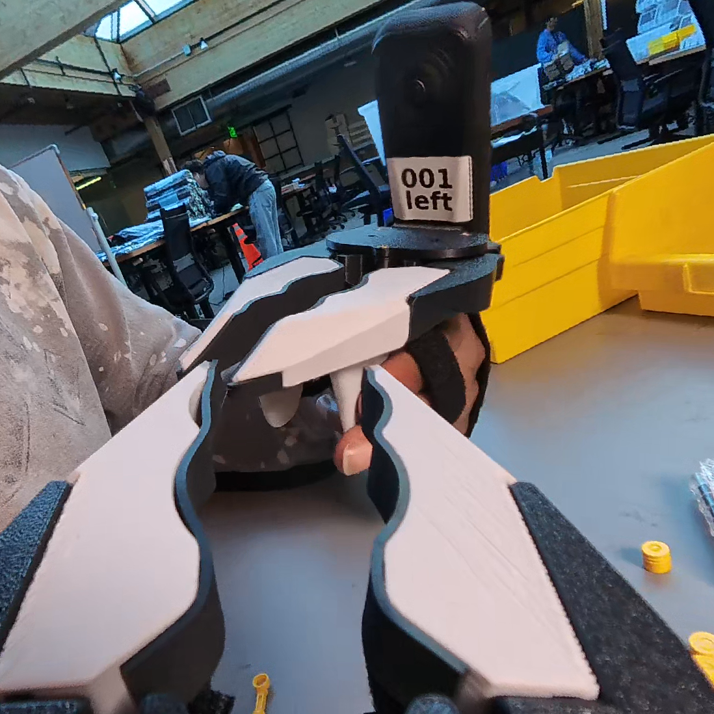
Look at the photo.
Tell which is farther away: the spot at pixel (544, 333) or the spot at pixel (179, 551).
spot at pixel (544, 333)

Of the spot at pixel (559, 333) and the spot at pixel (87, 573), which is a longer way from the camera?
spot at pixel (559, 333)

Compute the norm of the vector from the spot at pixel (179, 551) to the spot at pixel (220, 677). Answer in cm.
20.2

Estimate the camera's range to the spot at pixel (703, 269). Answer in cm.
40.6

